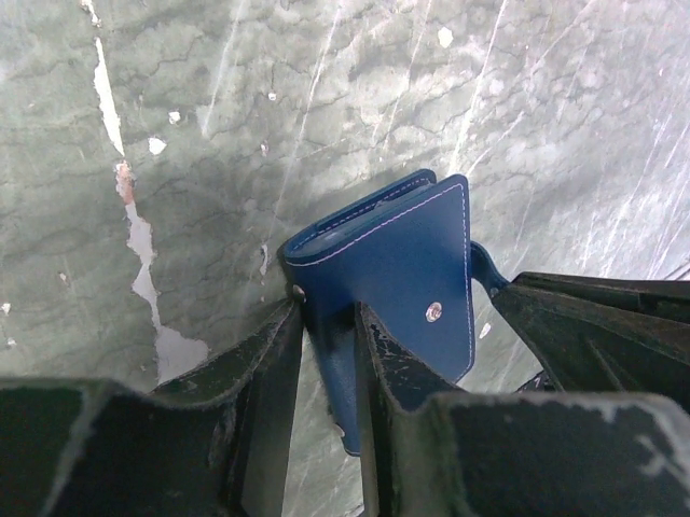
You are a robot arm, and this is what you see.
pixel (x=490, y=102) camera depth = 18 cm
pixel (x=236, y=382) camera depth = 8 cm
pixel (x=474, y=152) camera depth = 19 cm
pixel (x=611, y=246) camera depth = 33 cm
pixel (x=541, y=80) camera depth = 20 cm
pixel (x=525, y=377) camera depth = 31 cm
